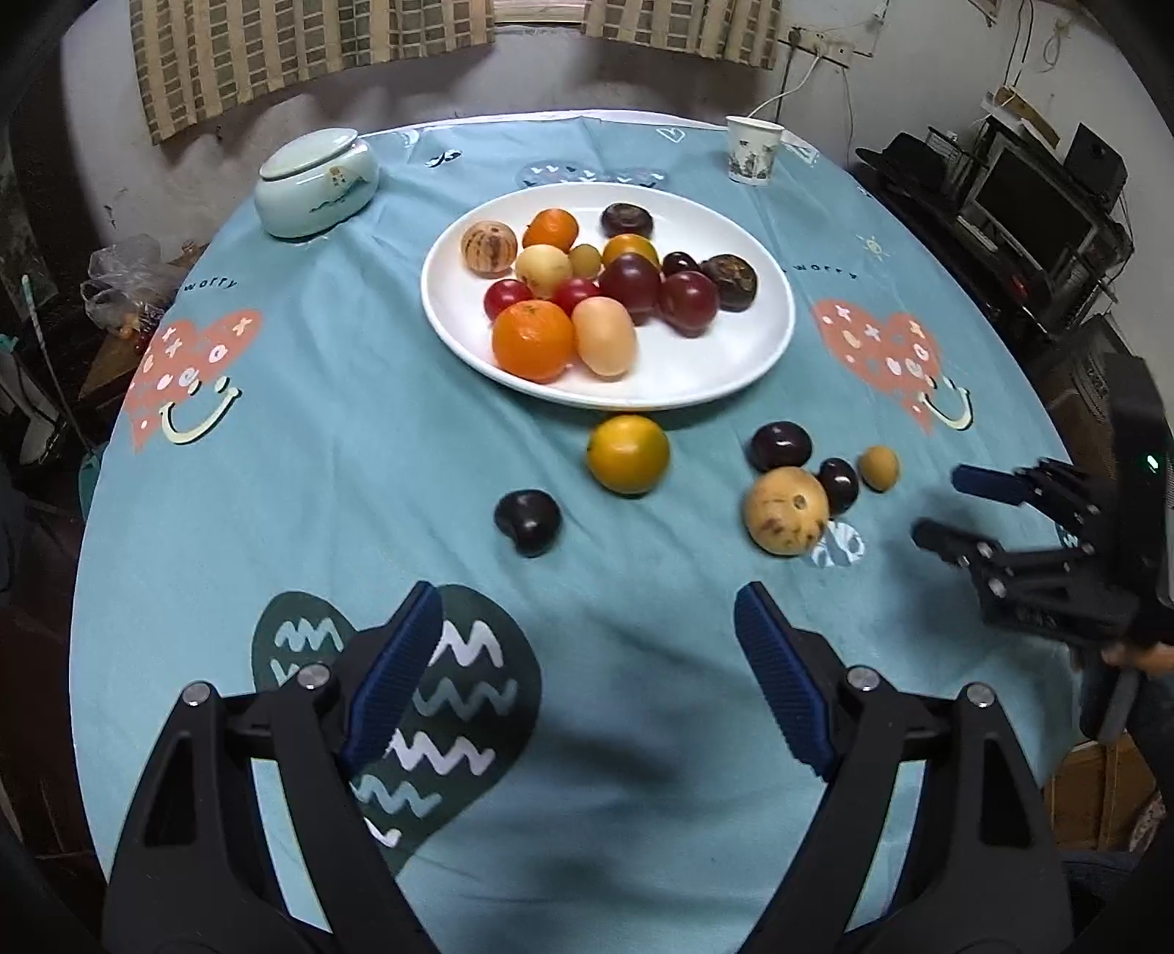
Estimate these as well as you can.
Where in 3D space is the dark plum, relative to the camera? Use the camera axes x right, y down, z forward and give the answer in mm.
(-27, 25, 198)
